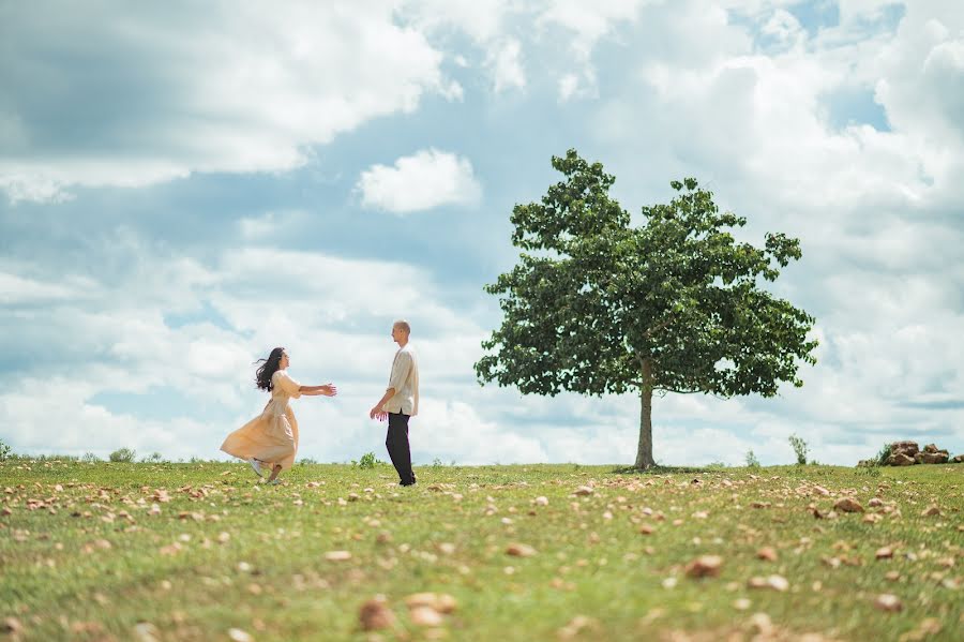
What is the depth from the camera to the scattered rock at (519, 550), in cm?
774.6
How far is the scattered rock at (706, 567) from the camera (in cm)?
717.6
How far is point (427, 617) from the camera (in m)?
5.621
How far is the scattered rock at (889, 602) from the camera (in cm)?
721.1
